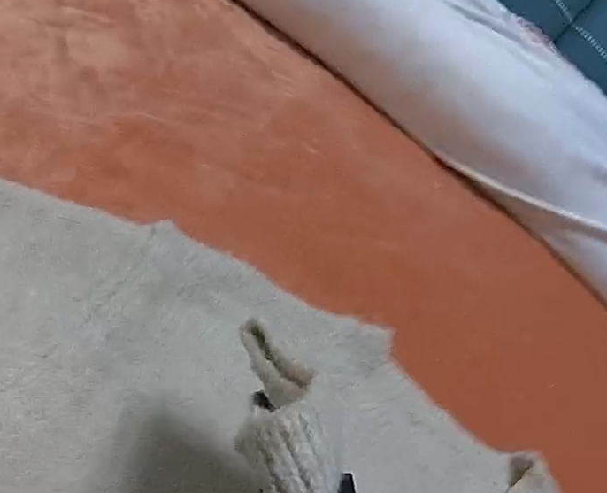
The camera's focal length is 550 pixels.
Which lies at a shorter distance from the camera: the surface at x=188, y=181 or the surface at x=103, y=242? Reply in plain English.
Answer:
It's the surface at x=103, y=242.
Next: the surface at x=144, y=93 or the surface at x=271, y=0, which is closer to the camera? Reply in plain English.
Answer:
The surface at x=144, y=93 is nearer.
Where along the depth axis is the surface at x=35, y=474, counting from the camera? Use metres. Reply in plain English.
Answer:
The depth is 0.135 m.
Guess how far the surface at x=402, y=141 is from the lens. Use metres. Reply in plain English.
Answer:
Its depth is about 0.606 m.
From the camera, how far is the surface at x=414, y=42? Use metres. Reply in plain English.
Answer:
Maybe 0.592 m.
The surface at x=414, y=42 to the surface at x=103, y=242, how far? Use metres. Reply in plain English.
Answer:
approx 0.495 m
The surface at x=188, y=181 to the surface at x=144, y=93, how far? Use metres. Reply in plain English.
Answer:
Roughly 0.083 m in a straight line.
